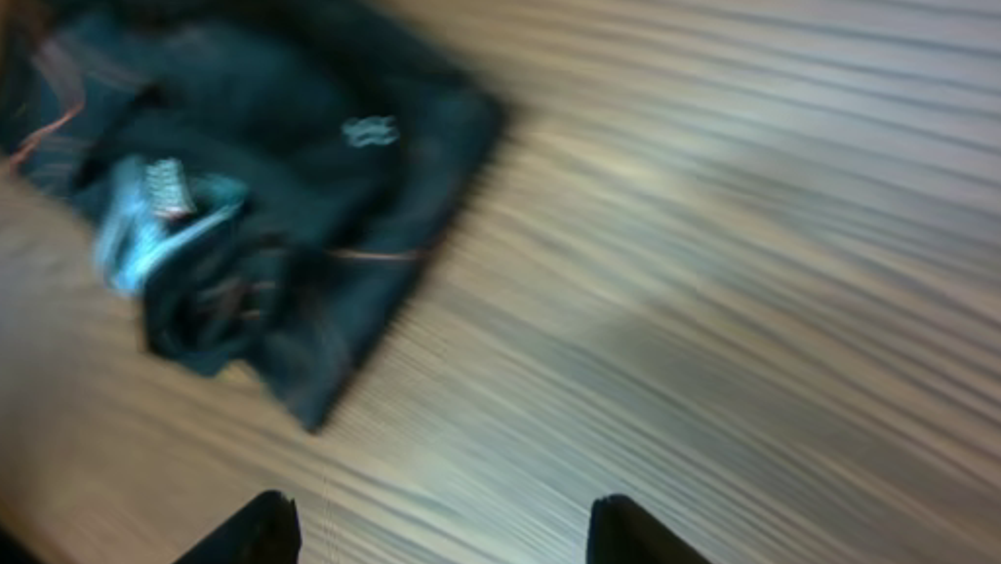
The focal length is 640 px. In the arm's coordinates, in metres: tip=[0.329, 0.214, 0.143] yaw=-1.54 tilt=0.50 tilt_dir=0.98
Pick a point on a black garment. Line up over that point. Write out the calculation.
Black garment: at (198, 59)
Spot straight below the gripper: (611, 335)
Offset right in the picture ≈ -0.159 m
Offset up in the picture ≈ 0.104 m
Picture right, in the arm's axes = (cos(yaw), sin(yaw)) = (cos(-1.54), sin(-1.54)) = (0.031, -1.000)
Picture up, in the arm's axes = (-sin(yaw), cos(yaw)) = (1.000, 0.031)
Move = offset right · picture right + offset up · picture up = -0.159 · (0.031, -1.000) + 0.104 · (1.000, 0.031) = (0.099, 0.162) m
New position = tip + move = (0.329, 0.214) + (0.099, 0.162) = (0.428, 0.376) m
Length of the move = √(0.099² + 0.162²) = 0.190 m
Already lined up (within 0.02 m)? 0.190 ≥ 0.02, so no
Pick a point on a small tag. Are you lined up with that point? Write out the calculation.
Small tag: at (170, 201)
Spot straight below the gripper: (611, 335)
Offset right in the picture ≈ -0.172 m
Offset up in the picture ≈ 0.047 m
Picture right, in the arm's axes = (cos(yaw), sin(yaw)) = (cos(-1.54), sin(-1.54)) = (0.031, -1.000)
Picture up, in the arm's axes = (-sin(yaw), cos(yaw)) = (1.000, 0.031)
Move = offset right · picture right + offset up · picture up = -0.172 · (0.031, -1.000) + 0.047 · (1.000, 0.031) = (0.042, 0.173) m
New position = tip + move = (0.329, 0.214) + (0.042, 0.173) = (0.371, 0.387) m
Length of the move = √(0.042² + 0.173²) = 0.178 m
Lined up (within 0.02 m)? 0.178 ≥ 0.02, so no
